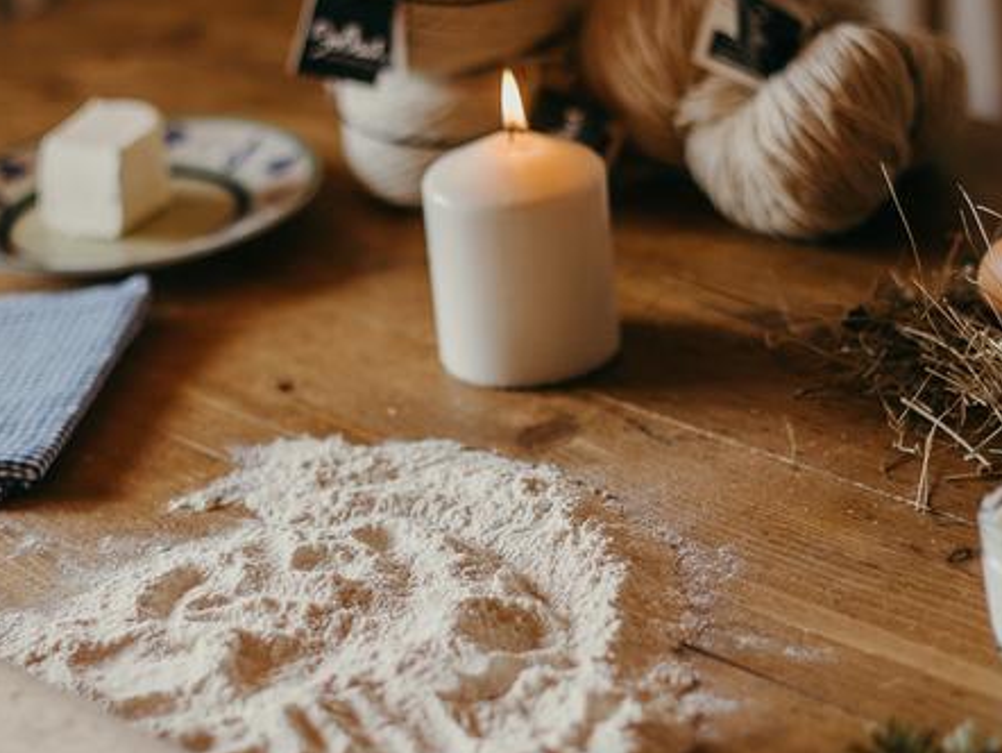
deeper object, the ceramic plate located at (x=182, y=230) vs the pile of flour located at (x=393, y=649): ceramic plate
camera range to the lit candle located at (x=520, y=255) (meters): 1.2
